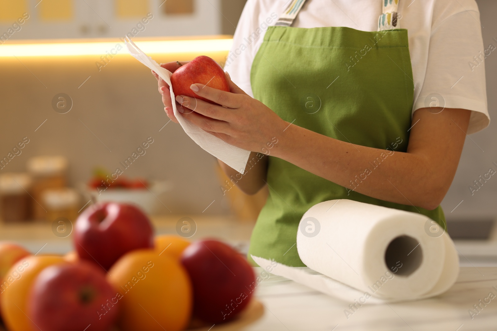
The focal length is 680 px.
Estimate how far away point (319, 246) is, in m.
0.891
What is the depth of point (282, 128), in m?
0.978
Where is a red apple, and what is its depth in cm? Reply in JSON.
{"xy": [217, 280], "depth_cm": 70.9}
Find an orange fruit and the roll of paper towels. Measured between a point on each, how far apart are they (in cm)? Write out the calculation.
Orange fruit: pixel (170, 245), depth ≈ 74.5 cm
Roll of paper towels: pixel (371, 253), depth ≈ 80.4 cm
Gap across the image ≈ 23.1 cm
Depth gap = 80.4 − 74.5 = 5.9 cm
Total distance = √(gap across the image² + depth gap²) = √(23.1² + 5.9²) = 23.8 cm
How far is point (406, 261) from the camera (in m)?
0.844
